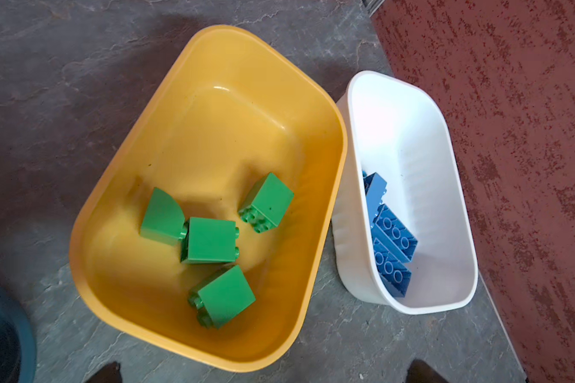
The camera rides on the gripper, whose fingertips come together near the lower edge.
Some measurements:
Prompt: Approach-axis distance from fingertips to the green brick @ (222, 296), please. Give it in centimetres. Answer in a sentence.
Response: The remaining forward travel before the fingers are even with the green brick @ (222, 296) is 11.3 cm.

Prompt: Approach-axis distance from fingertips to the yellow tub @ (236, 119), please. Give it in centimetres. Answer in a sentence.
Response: The remaining forward travel before the fingers are even with the yellow tub @ (236, 119) is 25.1 cm.

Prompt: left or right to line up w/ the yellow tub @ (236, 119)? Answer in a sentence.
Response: In the photo, the yellow tub @ (236, 119) is found to the left of the gripper.

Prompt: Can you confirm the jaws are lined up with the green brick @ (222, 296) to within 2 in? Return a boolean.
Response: False

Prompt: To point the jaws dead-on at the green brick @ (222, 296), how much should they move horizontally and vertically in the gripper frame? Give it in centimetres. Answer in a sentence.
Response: The in-plane displacement from the gripper axis to the green brick @ (222, 296) amounts to 3.0 cm to the left and 6.7 cm down.

